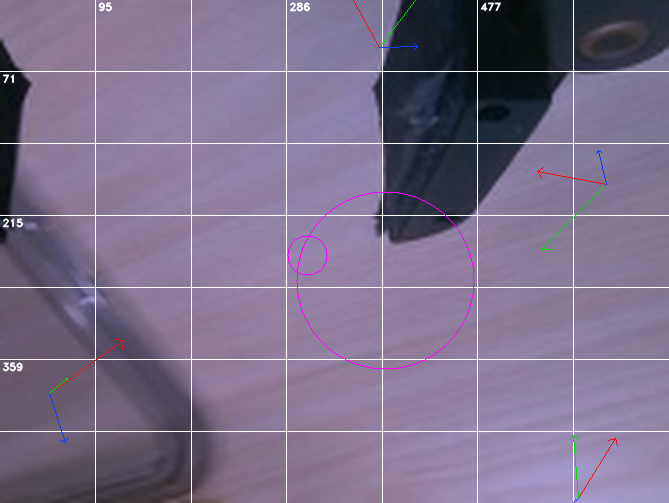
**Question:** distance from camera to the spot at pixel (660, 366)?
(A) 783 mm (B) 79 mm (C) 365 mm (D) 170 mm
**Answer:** D

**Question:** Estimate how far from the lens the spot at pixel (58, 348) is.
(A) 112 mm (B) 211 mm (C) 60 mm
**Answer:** B

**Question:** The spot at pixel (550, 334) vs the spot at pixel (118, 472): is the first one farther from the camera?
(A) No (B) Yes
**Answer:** A

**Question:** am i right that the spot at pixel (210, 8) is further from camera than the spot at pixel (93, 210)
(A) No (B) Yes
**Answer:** A

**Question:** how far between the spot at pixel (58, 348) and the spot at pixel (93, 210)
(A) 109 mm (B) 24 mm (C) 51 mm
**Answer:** C

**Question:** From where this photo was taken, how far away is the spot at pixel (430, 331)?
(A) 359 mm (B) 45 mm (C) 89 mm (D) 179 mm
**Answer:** D

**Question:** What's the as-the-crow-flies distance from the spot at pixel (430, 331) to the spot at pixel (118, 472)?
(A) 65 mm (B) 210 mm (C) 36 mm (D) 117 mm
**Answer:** D

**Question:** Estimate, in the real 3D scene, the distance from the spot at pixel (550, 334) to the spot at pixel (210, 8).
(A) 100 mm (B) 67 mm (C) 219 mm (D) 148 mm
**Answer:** A

